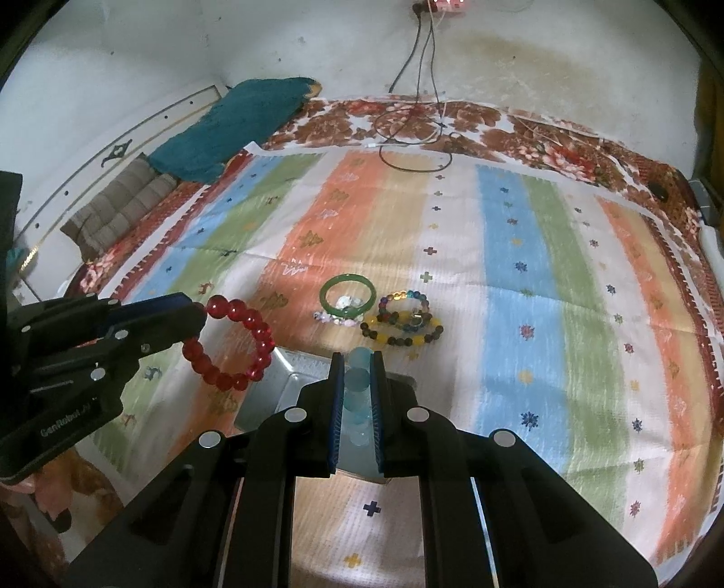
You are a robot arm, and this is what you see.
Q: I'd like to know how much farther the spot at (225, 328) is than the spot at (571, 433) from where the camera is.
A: ~0.128 m.
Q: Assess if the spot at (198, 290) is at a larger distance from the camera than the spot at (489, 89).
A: No.
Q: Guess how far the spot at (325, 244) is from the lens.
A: ~0.428 m.
